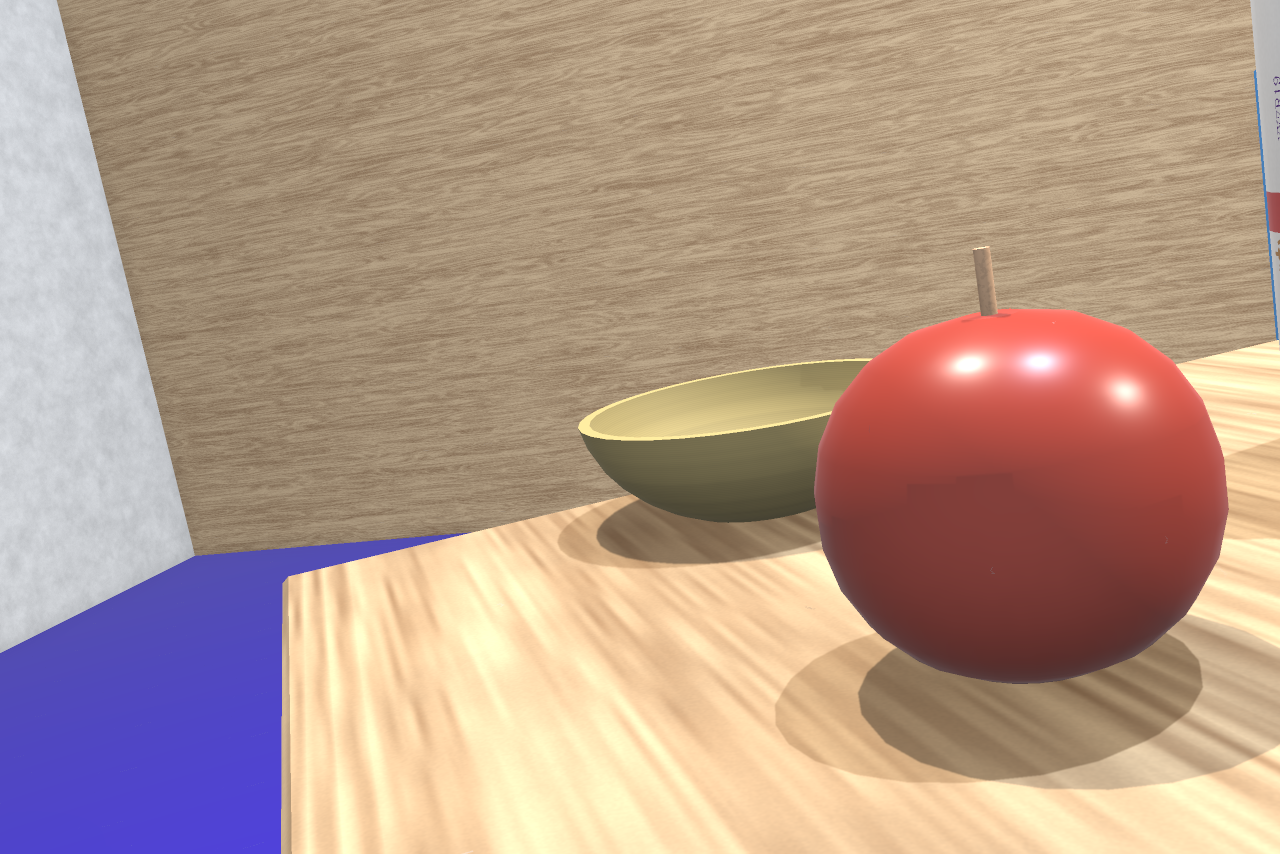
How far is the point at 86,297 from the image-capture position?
400.3cm

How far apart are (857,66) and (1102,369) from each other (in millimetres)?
3293

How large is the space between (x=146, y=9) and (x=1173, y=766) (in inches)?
169.56

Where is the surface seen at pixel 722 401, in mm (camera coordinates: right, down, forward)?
(24, -7, 364)

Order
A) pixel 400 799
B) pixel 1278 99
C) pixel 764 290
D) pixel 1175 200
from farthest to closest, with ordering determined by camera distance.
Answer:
pixel 764 290
pixel 1175 200
pixel 1278 99
pixel 400 799

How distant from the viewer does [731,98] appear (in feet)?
11.190

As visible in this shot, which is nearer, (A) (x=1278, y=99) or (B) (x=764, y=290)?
(A) (x=1278, y=99)

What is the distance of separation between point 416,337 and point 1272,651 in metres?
3.789

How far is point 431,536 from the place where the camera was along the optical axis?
401.9cm

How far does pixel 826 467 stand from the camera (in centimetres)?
19.0

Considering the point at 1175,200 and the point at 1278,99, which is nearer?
the point at 1278,99

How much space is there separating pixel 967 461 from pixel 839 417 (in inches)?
1.04

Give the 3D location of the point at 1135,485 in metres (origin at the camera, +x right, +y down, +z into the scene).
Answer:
(0.066, 0.008, 0.166)

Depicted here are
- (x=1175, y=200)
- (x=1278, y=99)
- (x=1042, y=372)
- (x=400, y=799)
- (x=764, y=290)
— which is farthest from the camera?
(x=764, y=290)

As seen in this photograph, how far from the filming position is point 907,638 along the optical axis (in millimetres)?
184

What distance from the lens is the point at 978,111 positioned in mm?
3220

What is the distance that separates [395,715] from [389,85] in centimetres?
371.9

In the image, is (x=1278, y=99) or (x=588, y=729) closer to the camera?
(x=588, y=729)

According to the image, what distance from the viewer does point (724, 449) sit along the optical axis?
0.927ft

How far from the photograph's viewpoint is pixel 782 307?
137.69 inches

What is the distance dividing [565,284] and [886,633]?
353.5 cm

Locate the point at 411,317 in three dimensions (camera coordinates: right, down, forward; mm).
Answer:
(-706, -338, 3872)

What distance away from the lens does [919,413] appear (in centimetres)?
17.5
